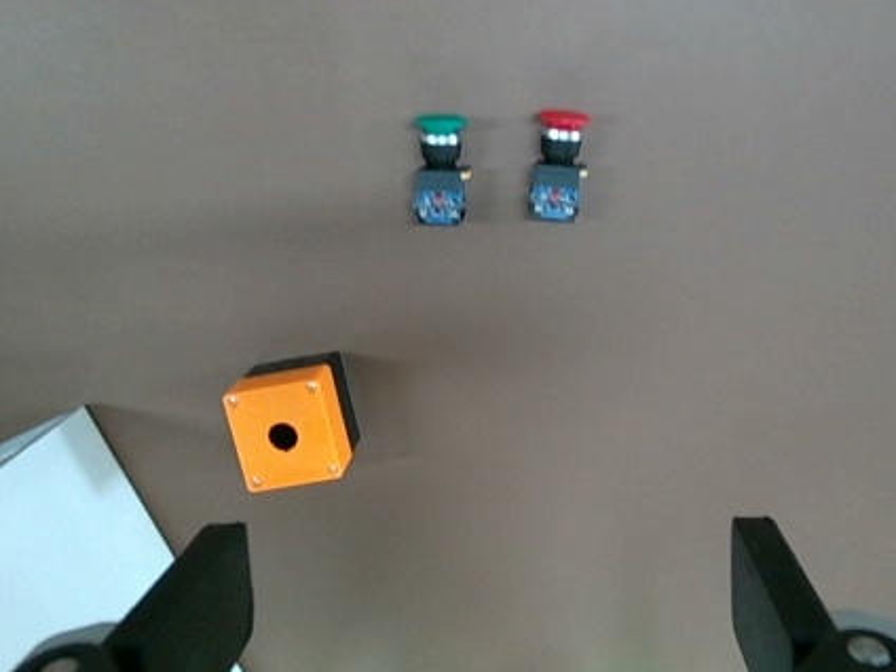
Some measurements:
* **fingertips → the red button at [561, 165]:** 449mm
